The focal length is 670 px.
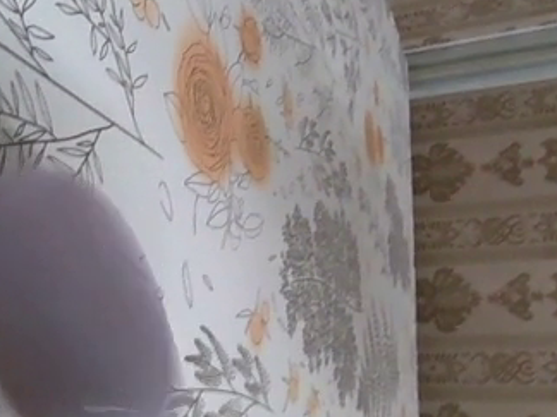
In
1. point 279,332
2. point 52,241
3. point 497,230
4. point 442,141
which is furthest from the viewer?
point 442,141

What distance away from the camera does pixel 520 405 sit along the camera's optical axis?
65.3 cm

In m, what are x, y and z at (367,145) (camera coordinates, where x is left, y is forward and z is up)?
(-0.058, 0.462, 0.042)

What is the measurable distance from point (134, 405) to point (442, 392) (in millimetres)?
584

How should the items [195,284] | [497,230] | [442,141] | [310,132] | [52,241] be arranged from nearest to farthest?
[52,241] < [195,284] < [310,132] < [497,230] < [442,141]

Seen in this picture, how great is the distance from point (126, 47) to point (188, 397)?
0.092 meters

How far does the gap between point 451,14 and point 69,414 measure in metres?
0.662

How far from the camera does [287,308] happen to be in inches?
10.60

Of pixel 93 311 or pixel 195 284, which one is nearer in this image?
pixel 93 311

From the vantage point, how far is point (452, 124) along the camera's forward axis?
0.765 meters

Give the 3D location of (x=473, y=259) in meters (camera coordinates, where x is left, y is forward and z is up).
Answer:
(-0.201, 0.712, -0.055)

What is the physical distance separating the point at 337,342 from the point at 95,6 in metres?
0.234

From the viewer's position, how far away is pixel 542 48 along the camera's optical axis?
2.421 ft

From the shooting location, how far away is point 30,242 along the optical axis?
0.118 m

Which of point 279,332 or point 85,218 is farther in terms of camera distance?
point 279,332

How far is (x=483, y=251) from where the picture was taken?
0.711m

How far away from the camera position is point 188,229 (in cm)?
18.8

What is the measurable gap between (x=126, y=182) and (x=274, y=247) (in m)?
0.109

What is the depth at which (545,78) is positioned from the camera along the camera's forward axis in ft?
2.444

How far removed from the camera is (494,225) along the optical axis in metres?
0.717

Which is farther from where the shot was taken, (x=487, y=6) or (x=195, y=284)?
(x=487, y=6)

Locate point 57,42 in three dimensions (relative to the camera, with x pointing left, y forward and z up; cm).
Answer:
(4.5, 13.8, 3.4)

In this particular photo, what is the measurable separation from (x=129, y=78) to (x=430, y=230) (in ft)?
1.993
